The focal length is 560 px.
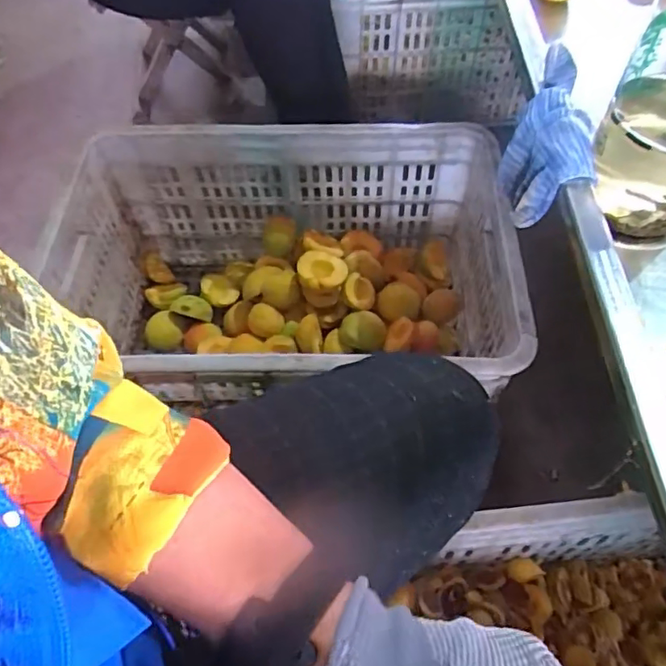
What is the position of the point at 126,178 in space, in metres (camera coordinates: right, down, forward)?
(-0.280, -0.210, 0.767)

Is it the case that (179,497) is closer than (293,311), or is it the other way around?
(179,497)

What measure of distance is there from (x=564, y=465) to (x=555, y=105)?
1.592ft

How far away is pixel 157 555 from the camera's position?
0.790 feet

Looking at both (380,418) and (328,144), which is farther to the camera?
(328,144)

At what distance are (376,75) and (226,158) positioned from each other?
409 millimetres

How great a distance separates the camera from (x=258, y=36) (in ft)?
2.988

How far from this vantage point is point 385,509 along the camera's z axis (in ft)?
1.215

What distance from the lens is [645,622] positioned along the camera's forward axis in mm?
599

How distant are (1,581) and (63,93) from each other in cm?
139.3

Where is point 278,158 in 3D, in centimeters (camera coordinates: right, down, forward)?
(-7.1, -22.9, 74.1)

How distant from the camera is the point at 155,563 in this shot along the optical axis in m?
0.241

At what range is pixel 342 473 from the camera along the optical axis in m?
0.375

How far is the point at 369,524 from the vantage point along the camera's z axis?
37.3 cm

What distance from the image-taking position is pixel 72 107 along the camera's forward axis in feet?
4.129

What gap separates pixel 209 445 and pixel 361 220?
612mm

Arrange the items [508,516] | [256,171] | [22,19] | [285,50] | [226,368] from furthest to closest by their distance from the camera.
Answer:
[22,19] → [285,50] → [256,171] → [226,368] → [508,516]

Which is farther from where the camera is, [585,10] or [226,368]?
[585,10]

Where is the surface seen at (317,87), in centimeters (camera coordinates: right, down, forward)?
(-2.9, -44.6, 102.4)

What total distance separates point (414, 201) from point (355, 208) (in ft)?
0.278

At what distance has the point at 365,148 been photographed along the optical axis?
728 millimetres

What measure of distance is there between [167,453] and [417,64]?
0.927 meters

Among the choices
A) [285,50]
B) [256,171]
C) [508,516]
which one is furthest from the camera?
[285,50]
